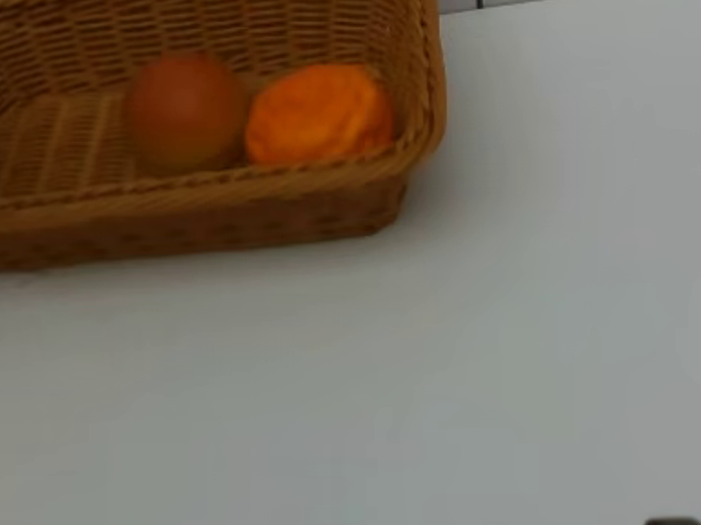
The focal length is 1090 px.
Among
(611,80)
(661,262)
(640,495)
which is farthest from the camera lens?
(611,80)

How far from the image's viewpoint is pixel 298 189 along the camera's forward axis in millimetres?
487

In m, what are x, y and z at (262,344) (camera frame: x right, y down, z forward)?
(-0.041, 0.038, 0.504)

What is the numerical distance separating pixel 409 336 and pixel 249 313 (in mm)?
79

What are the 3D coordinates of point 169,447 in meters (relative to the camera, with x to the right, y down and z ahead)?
(-0.078, 0.080, 0.469)

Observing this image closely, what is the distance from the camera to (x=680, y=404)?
1.491 ft

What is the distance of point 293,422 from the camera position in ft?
1.543

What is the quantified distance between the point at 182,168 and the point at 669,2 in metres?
0.302

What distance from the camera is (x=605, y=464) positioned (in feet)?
1.438

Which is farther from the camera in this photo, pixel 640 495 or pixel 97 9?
pixel 97 9

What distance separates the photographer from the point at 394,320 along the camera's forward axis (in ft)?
1.658

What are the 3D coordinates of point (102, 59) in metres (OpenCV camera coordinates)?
(-0.146, -0.120, 0.647)

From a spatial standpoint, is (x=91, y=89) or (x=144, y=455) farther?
(x=91, y=89)

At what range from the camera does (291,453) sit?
46.0cm

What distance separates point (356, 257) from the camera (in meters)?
0.538

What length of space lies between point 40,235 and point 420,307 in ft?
0.602

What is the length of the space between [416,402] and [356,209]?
101mm

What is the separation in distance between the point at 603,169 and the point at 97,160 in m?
0.274

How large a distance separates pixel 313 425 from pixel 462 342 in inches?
3.06

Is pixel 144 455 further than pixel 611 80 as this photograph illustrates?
No

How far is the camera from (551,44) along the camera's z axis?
64.0 centimetres

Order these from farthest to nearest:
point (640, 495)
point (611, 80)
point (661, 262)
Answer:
point (611, 80), point (661, 262), point (640, 495)

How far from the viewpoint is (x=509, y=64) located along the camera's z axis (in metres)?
0.631
